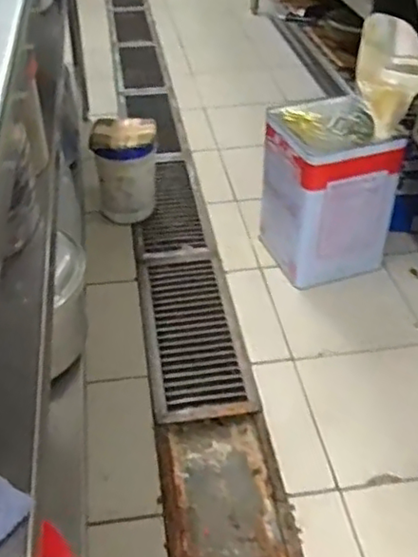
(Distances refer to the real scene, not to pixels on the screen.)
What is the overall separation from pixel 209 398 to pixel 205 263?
0.424m

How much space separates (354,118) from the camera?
142.9cm

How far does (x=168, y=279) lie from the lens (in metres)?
1.539

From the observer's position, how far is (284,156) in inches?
53.75

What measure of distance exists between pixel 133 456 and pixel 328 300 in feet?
1.969

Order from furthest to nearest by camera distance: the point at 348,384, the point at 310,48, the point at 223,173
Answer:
the point at 310,48 → the point at 223,173 → the point at 348,384

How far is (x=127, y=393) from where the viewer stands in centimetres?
124.4

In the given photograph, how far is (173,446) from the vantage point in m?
1.197

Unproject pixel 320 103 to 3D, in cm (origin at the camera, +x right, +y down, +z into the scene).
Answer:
(27.0, -42.5, 151.6)

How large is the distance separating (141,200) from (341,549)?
96.8 centimetres

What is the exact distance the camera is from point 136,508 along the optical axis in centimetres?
107.9

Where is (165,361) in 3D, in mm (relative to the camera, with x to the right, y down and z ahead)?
(-92, 176, 1336)

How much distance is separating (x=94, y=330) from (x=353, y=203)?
24.50 inches

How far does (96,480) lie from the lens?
1115mm

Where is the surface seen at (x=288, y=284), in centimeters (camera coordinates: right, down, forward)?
(19.3, 1.5, 153.1)

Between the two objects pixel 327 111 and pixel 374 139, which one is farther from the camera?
pixel 327 111

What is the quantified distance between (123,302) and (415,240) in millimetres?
768

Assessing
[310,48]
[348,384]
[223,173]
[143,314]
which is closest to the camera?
[348,384]

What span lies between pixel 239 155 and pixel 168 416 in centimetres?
104.2

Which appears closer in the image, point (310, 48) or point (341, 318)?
point (341, 318)

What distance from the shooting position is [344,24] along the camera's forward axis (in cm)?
211.7

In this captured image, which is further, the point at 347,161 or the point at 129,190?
the point at 129,190

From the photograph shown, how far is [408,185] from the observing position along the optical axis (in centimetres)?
159.2
